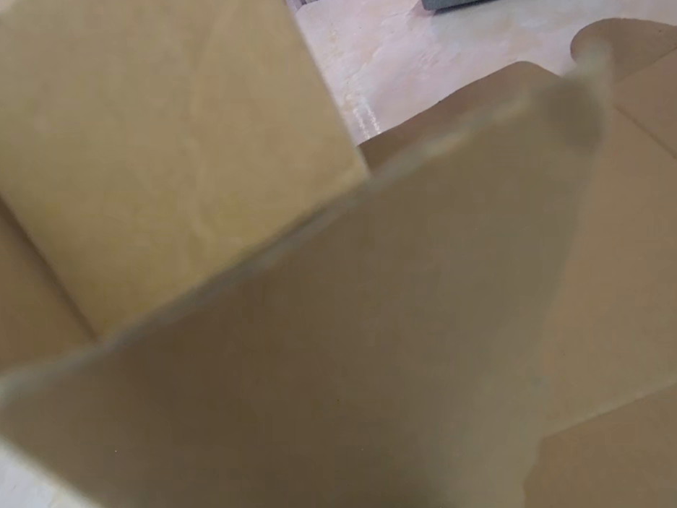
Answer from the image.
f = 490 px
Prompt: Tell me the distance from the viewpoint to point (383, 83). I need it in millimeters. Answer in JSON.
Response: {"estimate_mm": 414}

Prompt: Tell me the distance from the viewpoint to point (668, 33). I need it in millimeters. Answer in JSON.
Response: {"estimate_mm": 277}

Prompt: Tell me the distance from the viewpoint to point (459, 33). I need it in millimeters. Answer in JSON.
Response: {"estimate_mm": 406}

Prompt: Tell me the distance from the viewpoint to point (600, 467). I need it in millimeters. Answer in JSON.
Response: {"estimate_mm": 154}

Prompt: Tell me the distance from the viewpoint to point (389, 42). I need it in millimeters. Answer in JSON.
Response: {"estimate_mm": 459}

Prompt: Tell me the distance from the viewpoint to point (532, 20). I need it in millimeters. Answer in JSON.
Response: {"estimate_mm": 361}

